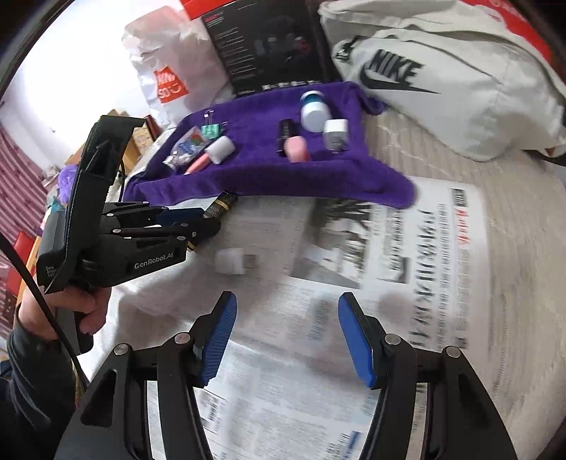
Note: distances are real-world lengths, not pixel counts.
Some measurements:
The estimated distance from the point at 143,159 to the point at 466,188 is 612 millimetres.
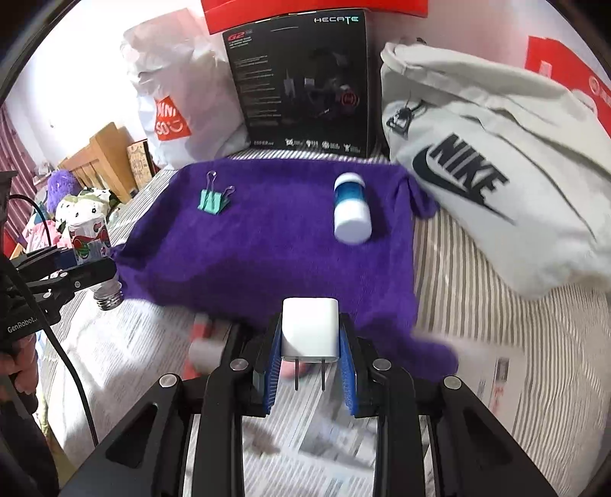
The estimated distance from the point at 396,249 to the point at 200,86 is 358 millimetres.
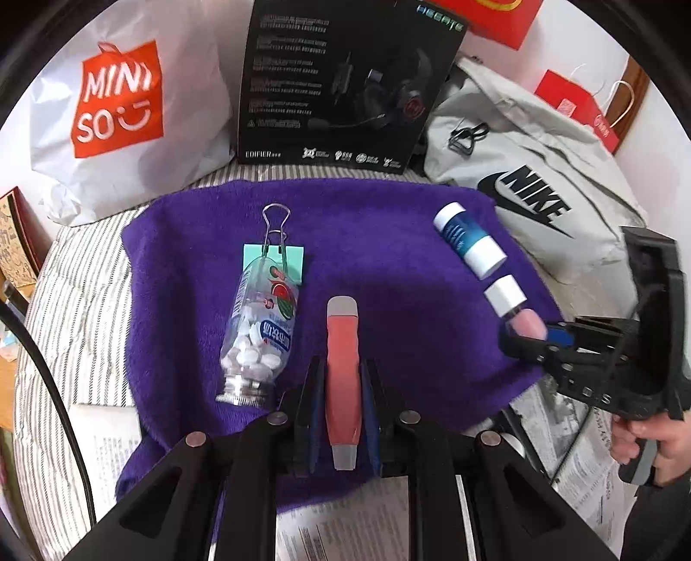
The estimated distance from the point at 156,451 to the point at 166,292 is 96 millimetres.
